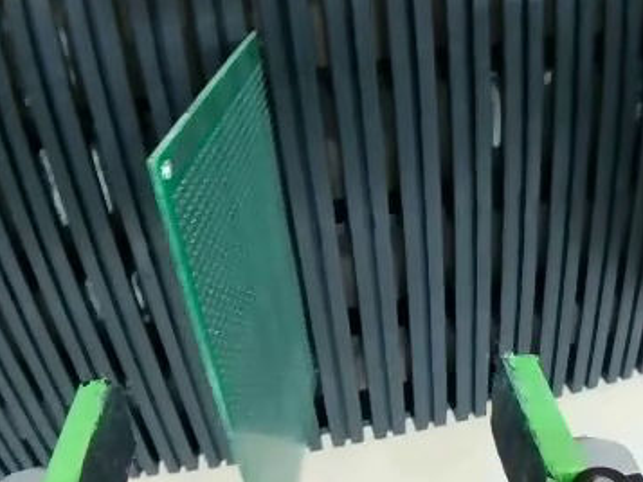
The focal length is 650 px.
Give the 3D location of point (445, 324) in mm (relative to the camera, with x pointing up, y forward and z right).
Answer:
(-28, 217, 42)

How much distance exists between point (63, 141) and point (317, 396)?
0.396 feet

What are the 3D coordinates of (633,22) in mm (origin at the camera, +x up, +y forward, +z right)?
(62, 166, 89)

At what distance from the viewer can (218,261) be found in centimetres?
12.5

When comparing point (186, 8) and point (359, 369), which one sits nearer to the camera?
point (186, 8)

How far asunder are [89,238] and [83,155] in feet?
0.08

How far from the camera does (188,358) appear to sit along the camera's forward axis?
0.21 metres

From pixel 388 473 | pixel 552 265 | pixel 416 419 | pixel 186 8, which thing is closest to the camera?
pixel 186 8

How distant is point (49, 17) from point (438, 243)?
0.416 feet

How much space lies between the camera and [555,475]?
0.326 ft

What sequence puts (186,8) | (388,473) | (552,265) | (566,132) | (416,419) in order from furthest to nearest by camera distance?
1. (388,473)
2. (416,419)
3. (552,265)
4. (566,132)
5. (186,8)

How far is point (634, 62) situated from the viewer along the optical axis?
6.76 inches

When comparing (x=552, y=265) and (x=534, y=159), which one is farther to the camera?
(x=552, y=265)

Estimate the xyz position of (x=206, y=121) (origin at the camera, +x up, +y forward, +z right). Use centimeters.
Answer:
(2.2, 11.9, -2.2)

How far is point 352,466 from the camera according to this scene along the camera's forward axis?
274 millimetres

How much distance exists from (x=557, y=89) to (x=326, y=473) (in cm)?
18.8

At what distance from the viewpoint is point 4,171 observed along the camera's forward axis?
166 millimetres

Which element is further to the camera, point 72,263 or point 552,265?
point 552,265

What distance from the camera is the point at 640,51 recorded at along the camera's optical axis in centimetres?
17.3

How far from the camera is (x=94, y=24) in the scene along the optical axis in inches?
6.03

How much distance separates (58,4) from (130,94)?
0.100 ft

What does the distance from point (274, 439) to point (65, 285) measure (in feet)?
0.25

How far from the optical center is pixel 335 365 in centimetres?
21.5
